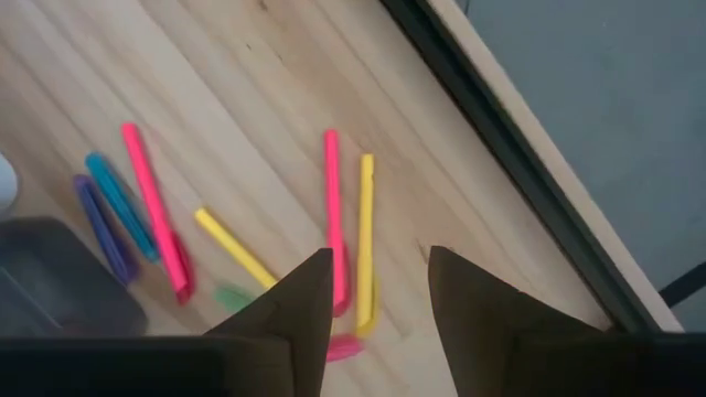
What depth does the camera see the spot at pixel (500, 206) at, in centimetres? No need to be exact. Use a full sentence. The depth of the spot at pixel (500, 206) is 26 centimetres.
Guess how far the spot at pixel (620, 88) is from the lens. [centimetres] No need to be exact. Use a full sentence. In camera coordinates, the spot at pixel (620, 88) has a depth of 97 centimetres.
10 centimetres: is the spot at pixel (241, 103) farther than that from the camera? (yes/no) Yes.
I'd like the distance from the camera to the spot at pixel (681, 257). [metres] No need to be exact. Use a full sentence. The z-distance from the camera to the spot at pixel (681, 257) is 1.04 metres.
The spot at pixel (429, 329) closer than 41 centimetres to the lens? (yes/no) Yes.
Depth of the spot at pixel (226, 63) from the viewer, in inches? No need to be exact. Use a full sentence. Seen from the camera, the spot at pixel (226, 63) lies at a depth of 10 inches.
